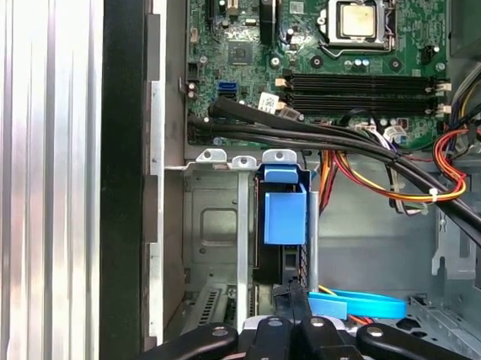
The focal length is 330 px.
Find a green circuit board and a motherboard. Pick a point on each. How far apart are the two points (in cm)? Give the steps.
Green circuit board: pixel (422, 4), depth ≈ 31.7 cm
Motherboard: pixel (300, 41), depth ≈ 31.1 cm
Offset across the image ≈ 12.4 cm
Depth offset = 31.7 - 31.1 = 0.6 cm
Distance = sqrt(offset across the image^2 + depth offset^2) = sqrt(12.4^2 + 0.6^2) = 12.4 cm
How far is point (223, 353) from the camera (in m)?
0.10
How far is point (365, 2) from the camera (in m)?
0.31
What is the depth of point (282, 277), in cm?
17.3
